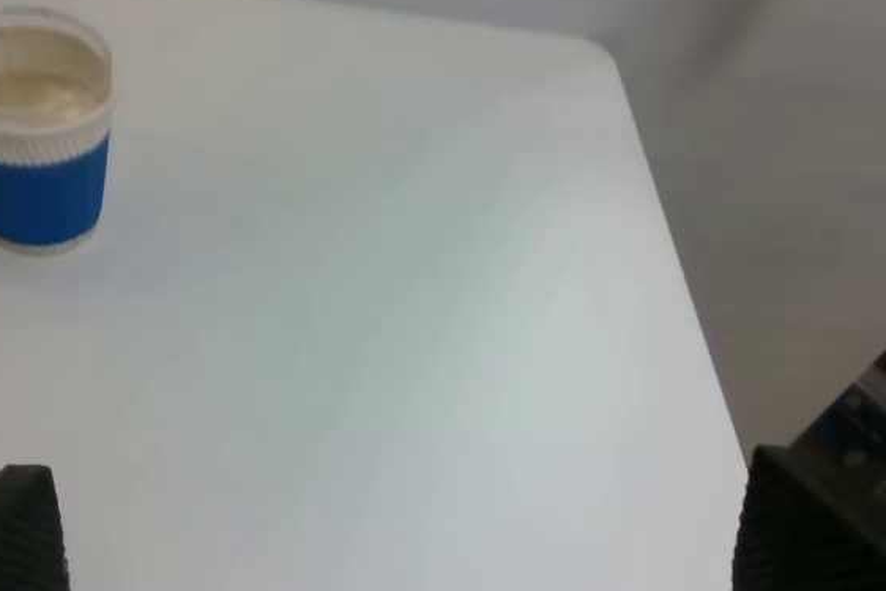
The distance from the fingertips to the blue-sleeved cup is 254 mm.
